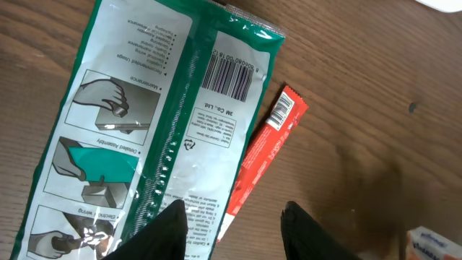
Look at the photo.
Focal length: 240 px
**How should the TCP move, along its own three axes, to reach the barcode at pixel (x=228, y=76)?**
left by 0.3 cm / up by 2.9 cm / forward by 11.2 cm

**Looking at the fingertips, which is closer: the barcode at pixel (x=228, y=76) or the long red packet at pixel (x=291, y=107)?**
barcode

